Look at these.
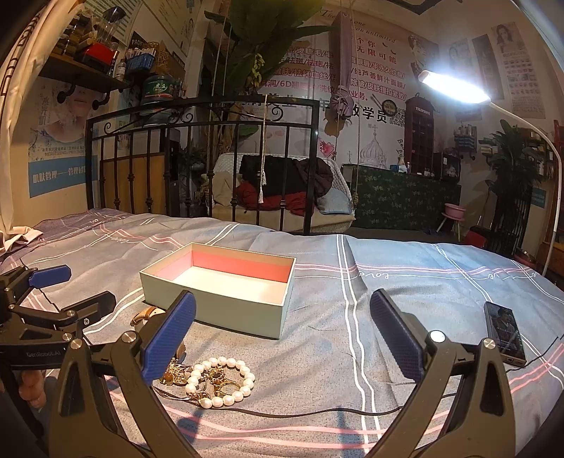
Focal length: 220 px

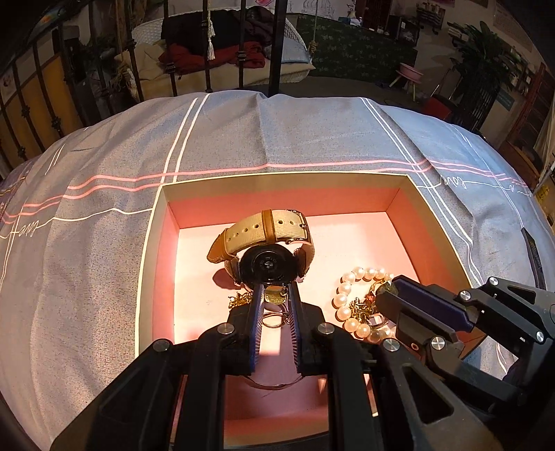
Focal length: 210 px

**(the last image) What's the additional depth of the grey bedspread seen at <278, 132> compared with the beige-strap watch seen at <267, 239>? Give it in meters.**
0.14 m

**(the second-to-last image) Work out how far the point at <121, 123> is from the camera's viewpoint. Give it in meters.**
1.11 m

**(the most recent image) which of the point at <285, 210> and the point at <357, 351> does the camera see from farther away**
The point at <285, 210>

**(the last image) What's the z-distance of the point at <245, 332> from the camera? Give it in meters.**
0.08 m

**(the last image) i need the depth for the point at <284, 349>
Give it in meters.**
0.12 m

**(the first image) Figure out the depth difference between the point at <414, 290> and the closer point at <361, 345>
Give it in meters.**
0.10 m

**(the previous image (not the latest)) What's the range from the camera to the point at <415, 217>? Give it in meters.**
2.44 m

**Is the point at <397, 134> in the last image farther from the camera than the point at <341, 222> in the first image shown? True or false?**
False

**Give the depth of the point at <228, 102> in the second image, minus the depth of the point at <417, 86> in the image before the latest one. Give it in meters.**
-2.07 m

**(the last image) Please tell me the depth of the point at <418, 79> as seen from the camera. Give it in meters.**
1.68 m

